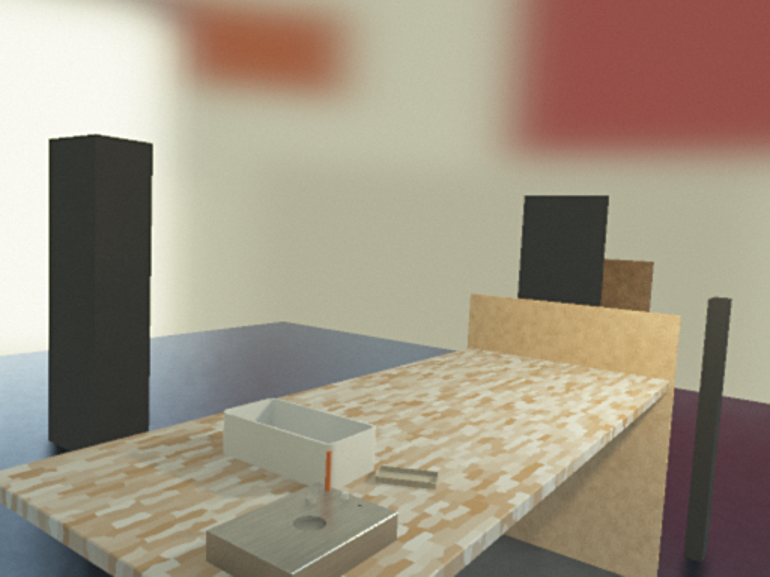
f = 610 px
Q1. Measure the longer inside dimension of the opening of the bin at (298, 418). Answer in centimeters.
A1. 26 cm.

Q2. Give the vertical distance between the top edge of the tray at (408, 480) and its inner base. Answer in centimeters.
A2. 1 cm.

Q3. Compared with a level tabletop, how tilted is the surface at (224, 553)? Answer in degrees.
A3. 90°.

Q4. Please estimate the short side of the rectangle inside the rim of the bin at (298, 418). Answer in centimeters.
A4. 13 cm.

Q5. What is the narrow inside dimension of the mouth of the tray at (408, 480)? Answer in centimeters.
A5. 5 cm.

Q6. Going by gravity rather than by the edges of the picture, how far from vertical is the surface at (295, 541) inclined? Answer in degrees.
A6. 90°.

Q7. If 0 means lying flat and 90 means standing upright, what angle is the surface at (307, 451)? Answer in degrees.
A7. 90°.

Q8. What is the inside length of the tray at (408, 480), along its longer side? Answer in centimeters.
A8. 10 cm.

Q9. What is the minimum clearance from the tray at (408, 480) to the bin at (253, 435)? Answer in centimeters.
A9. 1 cm.

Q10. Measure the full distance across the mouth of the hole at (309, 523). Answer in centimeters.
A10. 4 cm.

